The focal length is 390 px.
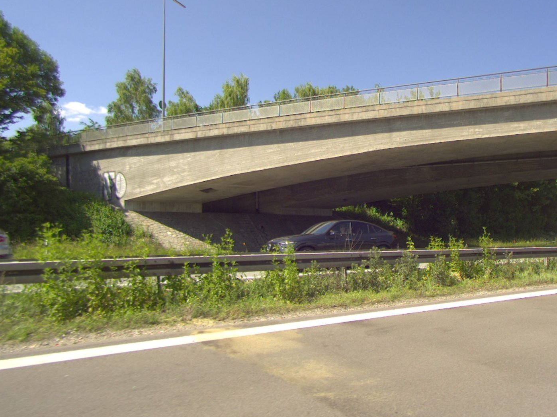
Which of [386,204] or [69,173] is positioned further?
[386,204]

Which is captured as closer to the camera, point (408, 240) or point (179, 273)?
point (179, 273)

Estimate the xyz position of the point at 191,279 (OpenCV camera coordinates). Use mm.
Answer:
(-1503, 1206, 7048)

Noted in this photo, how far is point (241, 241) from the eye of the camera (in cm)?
3044

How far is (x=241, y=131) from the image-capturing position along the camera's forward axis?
2609cm

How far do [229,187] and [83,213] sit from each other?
32.0 feet

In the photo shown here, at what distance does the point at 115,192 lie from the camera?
101 ft

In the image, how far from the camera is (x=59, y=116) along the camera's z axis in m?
66.6

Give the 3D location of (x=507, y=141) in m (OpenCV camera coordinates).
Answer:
(12.85, -3.63, 20.94)

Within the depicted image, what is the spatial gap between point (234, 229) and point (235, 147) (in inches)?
298

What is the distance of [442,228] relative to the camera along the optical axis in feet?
131

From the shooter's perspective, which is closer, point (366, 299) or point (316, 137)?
point (366, 299)

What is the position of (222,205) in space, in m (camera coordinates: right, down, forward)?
(-5.16, -0.22, 37.66)

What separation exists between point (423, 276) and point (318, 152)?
15244mm

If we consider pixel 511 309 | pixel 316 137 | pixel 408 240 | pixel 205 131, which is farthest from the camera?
pixel 205 131

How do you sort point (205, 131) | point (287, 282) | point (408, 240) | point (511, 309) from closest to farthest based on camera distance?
1. point (511, 309)
2. point (287, 282)
3. point (408, 240)
4. point (205, 131)

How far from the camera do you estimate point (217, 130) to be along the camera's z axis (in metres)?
26.4

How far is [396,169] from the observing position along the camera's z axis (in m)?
31.0

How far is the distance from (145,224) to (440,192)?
92.7 ft

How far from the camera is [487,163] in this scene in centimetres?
2810

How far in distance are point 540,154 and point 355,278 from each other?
25617mm

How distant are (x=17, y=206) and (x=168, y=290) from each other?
23.1 meters

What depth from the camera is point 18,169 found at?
24946 mm
